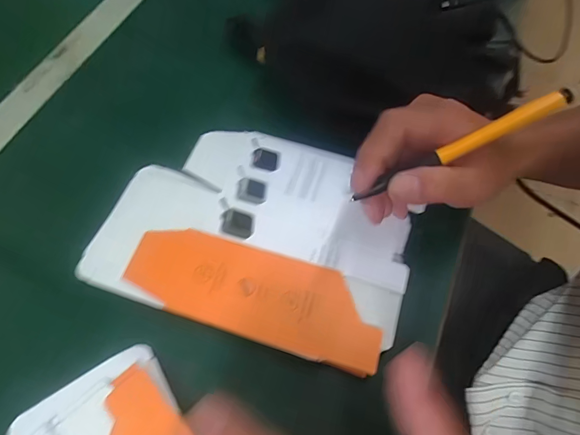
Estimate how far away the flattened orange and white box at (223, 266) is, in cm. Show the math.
Edges: (123, 191), (406, 287)
Physical size: about 22.8 cm
Apparent size = sqrt((406 - 123)^2 + (287 - 191)^2) = 299 px
Focal length: about 360 px
Depth = focal length * physical size / apparent size = 360 * 22.8 / 299 = 27.5 cm
